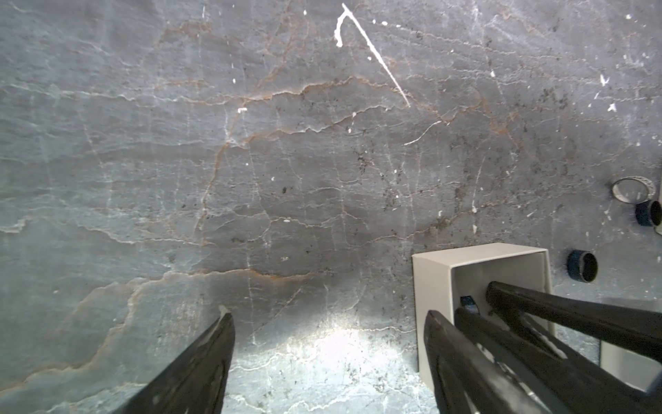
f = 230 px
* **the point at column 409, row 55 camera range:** 15.2cm
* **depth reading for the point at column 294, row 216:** 12.8cm
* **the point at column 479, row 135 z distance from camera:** 16.5cm
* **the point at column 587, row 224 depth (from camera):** 19.1cm
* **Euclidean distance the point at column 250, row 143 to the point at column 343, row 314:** 10.4cm
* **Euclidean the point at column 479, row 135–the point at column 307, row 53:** 12.9cm
